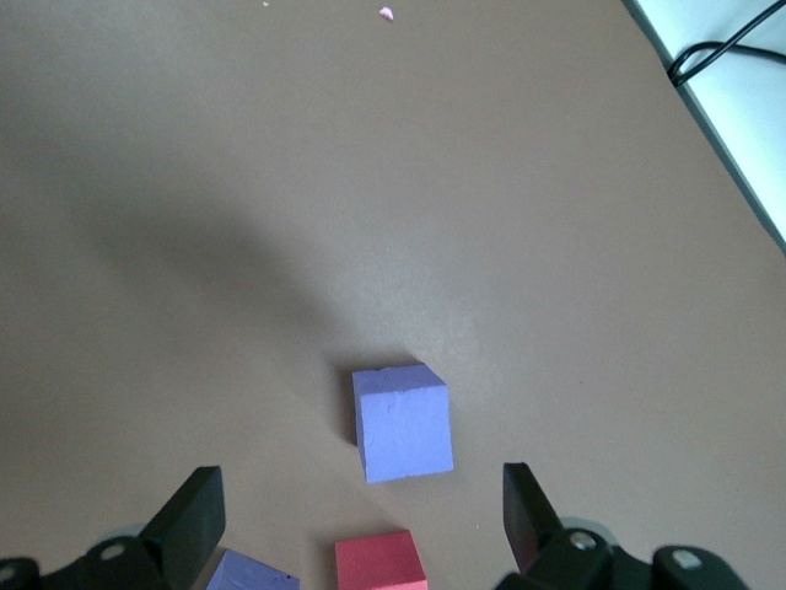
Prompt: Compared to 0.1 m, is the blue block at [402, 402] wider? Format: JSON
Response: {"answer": false}

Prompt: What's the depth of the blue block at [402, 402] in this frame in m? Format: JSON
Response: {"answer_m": 0.309}

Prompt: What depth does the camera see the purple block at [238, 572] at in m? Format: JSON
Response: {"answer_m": 0.337}

